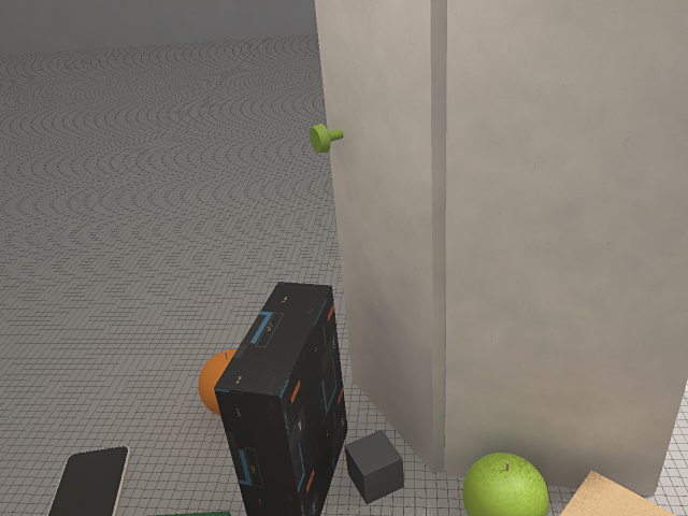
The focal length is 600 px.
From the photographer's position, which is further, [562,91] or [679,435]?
[679,435]

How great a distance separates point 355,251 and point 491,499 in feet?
0.896

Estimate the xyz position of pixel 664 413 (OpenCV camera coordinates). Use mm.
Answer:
(291, 141, 542)

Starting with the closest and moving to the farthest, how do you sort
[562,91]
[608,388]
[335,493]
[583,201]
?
[562,91] < [583,201] < [608,388] < [335,493]

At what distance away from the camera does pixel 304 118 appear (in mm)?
1732

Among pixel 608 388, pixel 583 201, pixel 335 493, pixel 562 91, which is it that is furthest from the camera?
pixel 335 493

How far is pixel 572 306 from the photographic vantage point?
1.648ft

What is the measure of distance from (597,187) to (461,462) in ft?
1.077

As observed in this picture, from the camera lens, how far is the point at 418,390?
0.606 m

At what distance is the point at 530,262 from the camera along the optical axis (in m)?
0.488

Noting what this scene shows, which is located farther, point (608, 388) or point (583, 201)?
point (608, 388)

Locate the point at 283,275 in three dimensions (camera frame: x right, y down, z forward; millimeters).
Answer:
(-103, 30, 1011)

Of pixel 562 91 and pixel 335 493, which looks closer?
pixel 562 91

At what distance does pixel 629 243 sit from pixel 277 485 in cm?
35.9

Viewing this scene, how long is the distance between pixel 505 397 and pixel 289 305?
0.732 ft

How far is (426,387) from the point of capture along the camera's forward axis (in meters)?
0.589

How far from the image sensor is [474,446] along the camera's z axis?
2.000 ft

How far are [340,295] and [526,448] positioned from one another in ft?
1.374

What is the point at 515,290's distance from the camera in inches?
19.86

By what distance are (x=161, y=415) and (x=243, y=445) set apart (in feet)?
0.913

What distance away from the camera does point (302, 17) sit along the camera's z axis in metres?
2.770

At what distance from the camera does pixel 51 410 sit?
777 millimetres

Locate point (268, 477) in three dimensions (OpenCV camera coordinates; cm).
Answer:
(-6.7, 19.5, 53.1)
